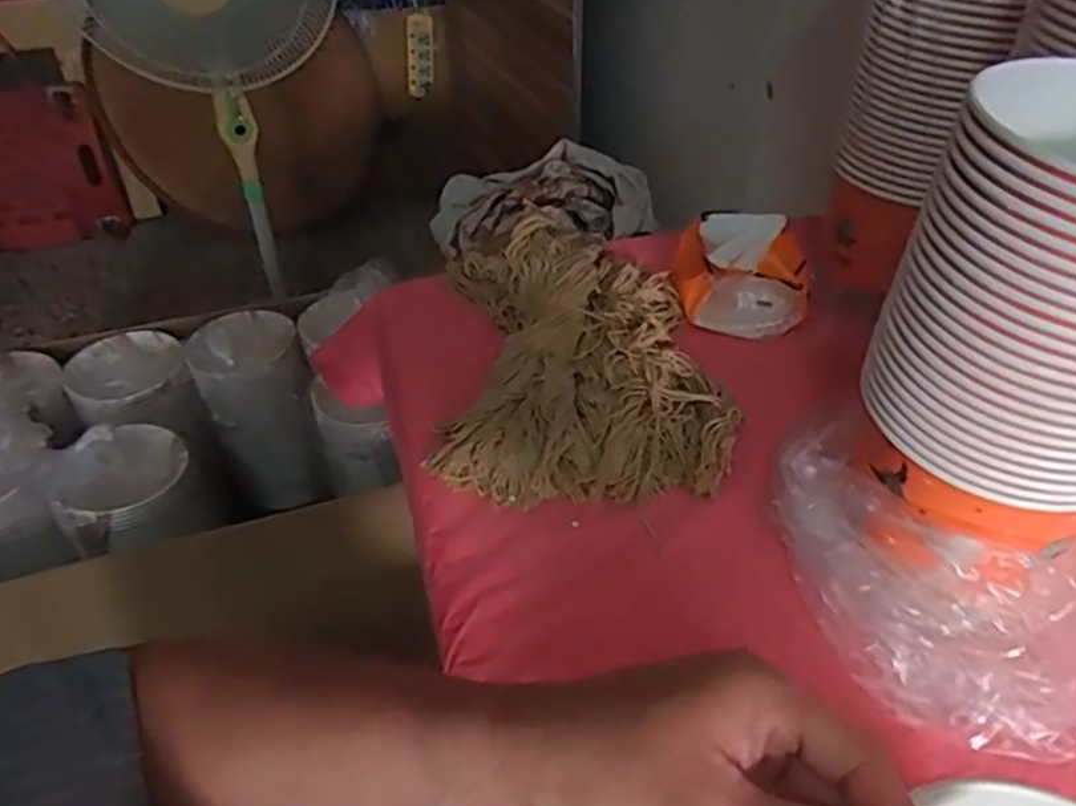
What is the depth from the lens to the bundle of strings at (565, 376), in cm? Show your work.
Edge pixels: (428, 457), (732, 455)
Real size across the view ≈ 26.9 cm
Size in the image = √((732 - 428)² + (457 - 455)²) = 304 px
Focal length ≈ 790 px
Distance from the camera = focal length × real size / size in the image = 790 × 26.9 / 304 = 69.9 cm
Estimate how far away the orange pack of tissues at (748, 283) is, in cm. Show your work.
Edge pixels: (669, 273), (809, 273)
Real size across the view ≈ 13.6 cm
Size in the image = 809 - 669 = 140 px
Distance from the camera = focal length × real size / size in the image = 790 × 13.6 / 140 = 76.7 cm
